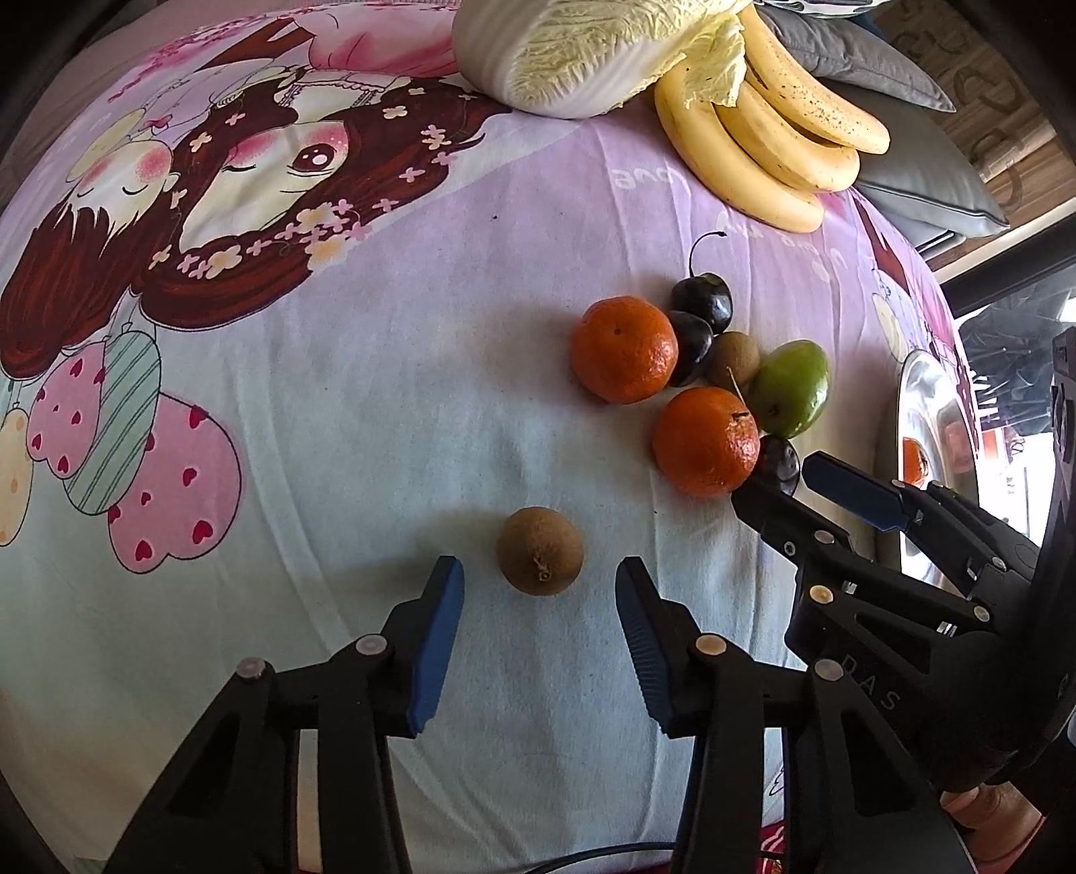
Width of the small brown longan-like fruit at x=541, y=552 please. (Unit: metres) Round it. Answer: about 0.03 metres
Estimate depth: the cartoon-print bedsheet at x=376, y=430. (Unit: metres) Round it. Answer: about 0.12 metres
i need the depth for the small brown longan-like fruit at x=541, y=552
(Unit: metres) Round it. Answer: about 0.11 metres
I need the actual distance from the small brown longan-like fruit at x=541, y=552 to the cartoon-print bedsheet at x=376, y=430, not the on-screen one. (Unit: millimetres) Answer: about 64 millimetres
